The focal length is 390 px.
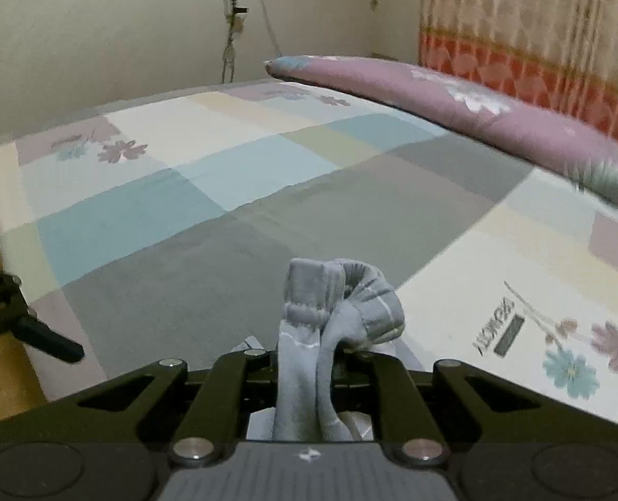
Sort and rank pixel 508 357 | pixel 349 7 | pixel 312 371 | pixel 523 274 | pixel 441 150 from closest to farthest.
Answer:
pixel 312 371 → pixel 508 357 → pixel 523 274 → pixel 441 150 → pixel 349 7

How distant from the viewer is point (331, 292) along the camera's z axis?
10.8 centimetres

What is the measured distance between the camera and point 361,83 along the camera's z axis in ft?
3.531

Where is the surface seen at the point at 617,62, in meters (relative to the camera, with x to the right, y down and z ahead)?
(1.797, -1.092, 1.520)

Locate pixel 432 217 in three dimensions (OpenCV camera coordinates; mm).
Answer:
(177, -46, 535)

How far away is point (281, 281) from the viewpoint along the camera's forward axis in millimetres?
399

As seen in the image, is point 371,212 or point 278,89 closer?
point 371,212

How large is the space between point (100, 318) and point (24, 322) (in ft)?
0.468

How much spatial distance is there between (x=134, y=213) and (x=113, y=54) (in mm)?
1177

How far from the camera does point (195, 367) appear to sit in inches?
11.87

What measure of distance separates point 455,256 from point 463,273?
0.109 feet

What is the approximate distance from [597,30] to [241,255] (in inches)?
96.01

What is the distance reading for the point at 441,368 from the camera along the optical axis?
8.5 centimetres

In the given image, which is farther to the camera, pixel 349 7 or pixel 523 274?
pixel 349 7

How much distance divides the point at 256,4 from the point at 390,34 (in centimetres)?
124.9

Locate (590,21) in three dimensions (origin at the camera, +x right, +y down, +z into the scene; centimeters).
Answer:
(165.0, -133.9, 152.4)

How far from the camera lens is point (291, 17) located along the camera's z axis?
5.924 feet

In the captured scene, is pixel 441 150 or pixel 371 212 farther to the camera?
pixel 441 150

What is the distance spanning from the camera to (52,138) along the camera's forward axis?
691 mm

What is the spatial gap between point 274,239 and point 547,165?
71.0 cm

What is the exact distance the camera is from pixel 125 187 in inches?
21.06

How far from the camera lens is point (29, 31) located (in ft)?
3.080

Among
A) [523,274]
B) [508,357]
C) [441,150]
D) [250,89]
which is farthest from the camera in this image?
[250,89]
